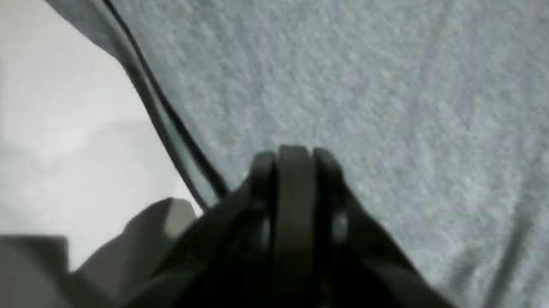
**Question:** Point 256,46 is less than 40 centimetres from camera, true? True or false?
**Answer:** true

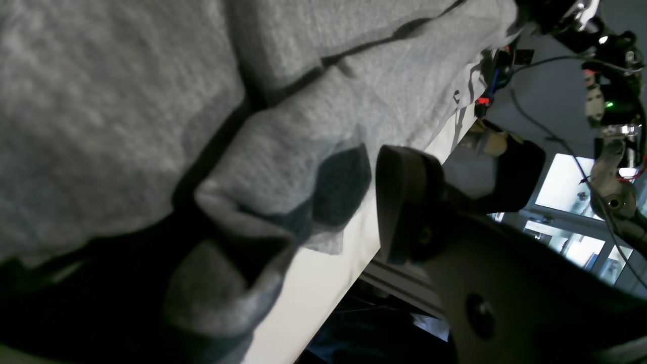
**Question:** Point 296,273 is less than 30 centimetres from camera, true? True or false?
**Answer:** true

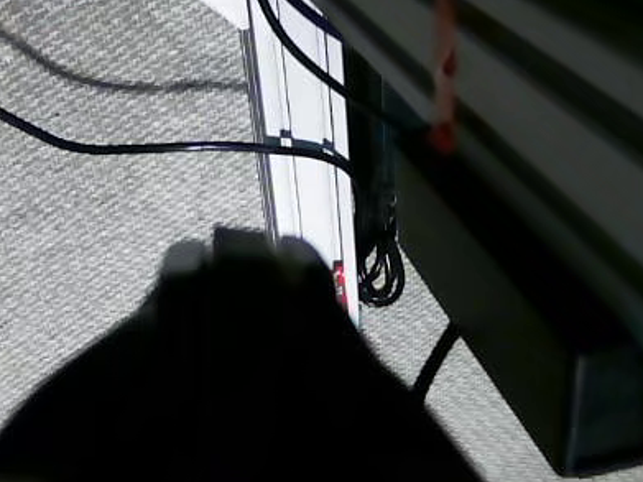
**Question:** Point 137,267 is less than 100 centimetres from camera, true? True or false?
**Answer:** true

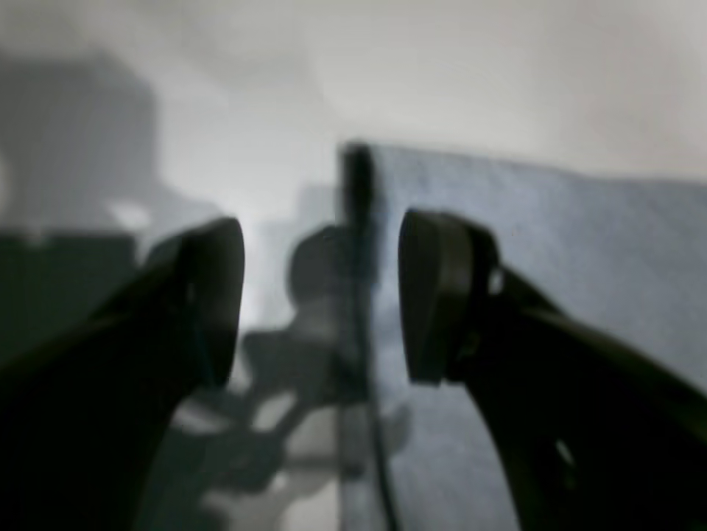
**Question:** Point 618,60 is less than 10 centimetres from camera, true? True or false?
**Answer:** false

